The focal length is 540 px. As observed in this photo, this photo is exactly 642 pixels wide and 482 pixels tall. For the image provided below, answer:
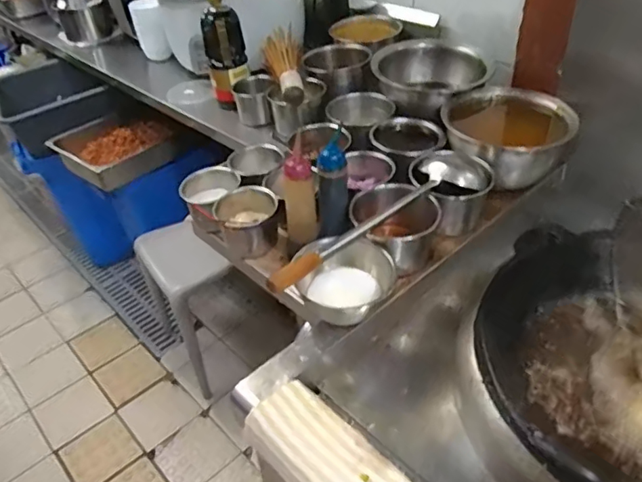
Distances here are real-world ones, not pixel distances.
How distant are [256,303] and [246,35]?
99.3 centimetres

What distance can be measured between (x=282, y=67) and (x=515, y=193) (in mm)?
630

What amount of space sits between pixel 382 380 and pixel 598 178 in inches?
35.55

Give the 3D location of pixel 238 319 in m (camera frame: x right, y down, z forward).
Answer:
(-0.318, 0.303, 2.086)

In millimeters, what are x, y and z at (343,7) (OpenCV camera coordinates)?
(68, -704, 1626)

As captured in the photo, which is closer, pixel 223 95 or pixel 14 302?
pixel 223 95

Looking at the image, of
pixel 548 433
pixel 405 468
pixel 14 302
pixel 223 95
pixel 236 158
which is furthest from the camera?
pixel 14 302

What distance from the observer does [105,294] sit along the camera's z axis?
2.289 meters

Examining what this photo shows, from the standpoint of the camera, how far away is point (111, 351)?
2030 millimetres

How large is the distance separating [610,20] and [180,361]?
1658 mm

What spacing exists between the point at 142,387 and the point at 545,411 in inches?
60.35

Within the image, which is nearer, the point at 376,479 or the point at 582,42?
the point at 376,479

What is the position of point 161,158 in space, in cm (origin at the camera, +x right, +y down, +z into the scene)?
(-53.1, -27.6, 179.5)

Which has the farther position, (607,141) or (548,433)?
(607,141)

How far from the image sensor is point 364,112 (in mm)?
1315

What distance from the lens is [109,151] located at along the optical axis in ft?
6.367

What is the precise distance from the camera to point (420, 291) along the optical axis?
3.383 feet

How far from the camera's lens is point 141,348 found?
201.4cm

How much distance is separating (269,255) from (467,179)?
1.328 ft

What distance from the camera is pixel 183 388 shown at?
1860 mm

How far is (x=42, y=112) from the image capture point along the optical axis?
76.79 inches

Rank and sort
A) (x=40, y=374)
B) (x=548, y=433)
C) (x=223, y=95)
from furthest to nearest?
(x=40, y=374) → (x=223, y=95) → (x=548, y=433)

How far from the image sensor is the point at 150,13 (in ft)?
5.479
